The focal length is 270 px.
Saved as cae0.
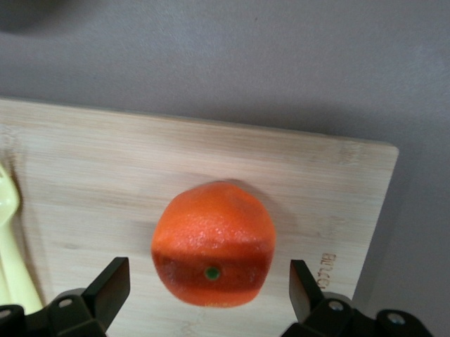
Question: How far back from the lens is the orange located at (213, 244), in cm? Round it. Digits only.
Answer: 14

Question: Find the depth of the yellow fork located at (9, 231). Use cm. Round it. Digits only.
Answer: 20

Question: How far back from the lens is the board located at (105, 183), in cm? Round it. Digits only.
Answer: 19

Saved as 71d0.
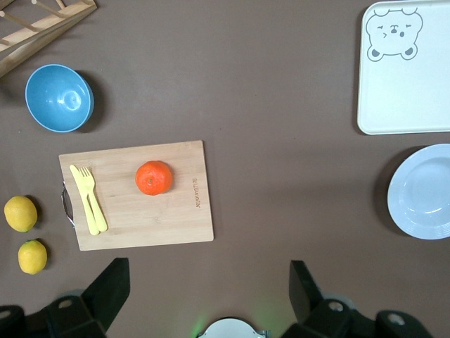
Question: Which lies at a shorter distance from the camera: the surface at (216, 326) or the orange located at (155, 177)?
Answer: orange located at (155, 177)

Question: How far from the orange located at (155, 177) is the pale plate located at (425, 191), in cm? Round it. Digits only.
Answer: 61

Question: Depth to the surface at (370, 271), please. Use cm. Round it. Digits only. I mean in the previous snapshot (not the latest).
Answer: 22

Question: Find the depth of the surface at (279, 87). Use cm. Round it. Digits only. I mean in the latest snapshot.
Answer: 59

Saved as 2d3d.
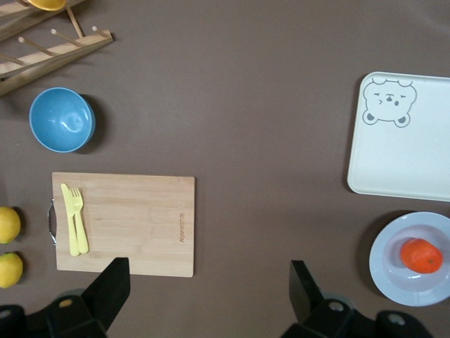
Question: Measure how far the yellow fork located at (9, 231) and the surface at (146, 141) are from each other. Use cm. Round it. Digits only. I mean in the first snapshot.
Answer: 13

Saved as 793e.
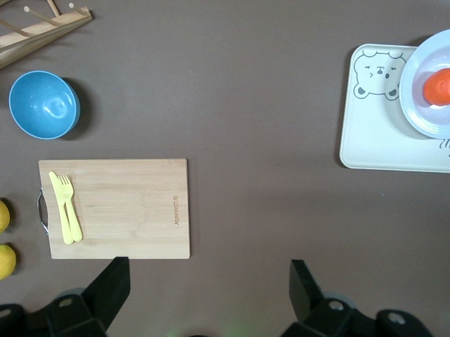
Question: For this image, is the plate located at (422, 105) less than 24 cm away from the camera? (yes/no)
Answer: No

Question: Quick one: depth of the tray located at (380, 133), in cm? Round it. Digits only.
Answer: 61

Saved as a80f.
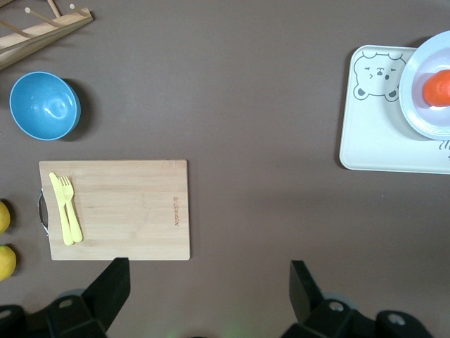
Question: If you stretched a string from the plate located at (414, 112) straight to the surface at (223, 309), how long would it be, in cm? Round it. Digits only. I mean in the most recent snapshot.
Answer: 65

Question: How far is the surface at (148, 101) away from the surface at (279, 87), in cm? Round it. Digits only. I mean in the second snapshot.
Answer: 29

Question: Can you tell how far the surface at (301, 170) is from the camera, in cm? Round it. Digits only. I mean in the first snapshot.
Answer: 18

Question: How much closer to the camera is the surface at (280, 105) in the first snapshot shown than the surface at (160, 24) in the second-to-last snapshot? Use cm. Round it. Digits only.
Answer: 38

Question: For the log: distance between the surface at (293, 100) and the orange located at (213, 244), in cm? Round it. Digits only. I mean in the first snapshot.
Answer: 11

